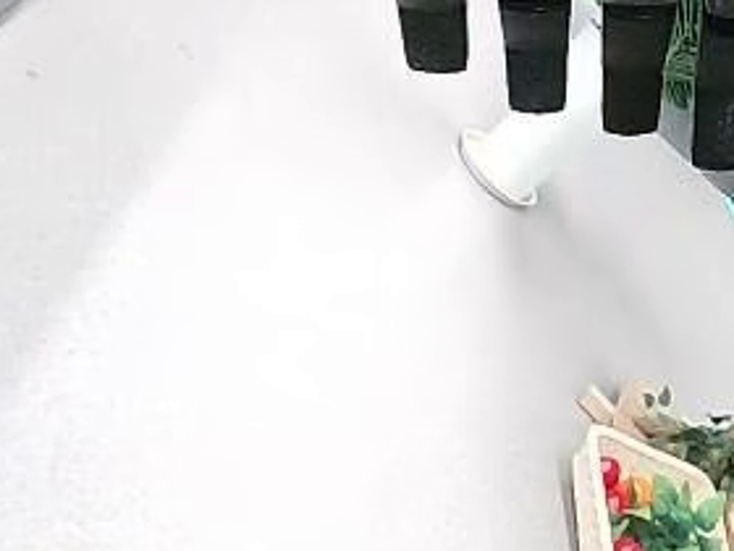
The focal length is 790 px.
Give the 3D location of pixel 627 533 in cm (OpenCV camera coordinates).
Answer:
(35.3, 35.2, 109.1)

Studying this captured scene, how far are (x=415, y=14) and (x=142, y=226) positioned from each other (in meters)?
0.971

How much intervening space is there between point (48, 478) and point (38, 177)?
36.8 cm

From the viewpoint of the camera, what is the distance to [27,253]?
3.138ft

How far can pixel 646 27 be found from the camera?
156mm

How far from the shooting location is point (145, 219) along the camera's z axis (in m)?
1.097

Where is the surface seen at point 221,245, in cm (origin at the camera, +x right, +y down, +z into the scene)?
(-18.7, -4.6, 115.5)

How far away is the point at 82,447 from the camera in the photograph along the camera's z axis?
2.846 feet

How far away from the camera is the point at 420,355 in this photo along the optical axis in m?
1.268

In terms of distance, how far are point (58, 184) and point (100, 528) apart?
41.0cm

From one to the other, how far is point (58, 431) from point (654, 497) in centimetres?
75.3

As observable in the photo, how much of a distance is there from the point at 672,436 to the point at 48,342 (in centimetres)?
88.2

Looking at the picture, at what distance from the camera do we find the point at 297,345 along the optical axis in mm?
1122

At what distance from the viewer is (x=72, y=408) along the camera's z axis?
885 millimetres

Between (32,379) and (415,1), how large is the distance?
0.807 m

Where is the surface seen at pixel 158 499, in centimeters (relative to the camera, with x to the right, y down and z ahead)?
(-18.9, 20.9, 88.1)

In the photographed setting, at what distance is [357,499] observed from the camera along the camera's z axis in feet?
3.380

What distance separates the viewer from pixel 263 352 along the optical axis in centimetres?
108.3
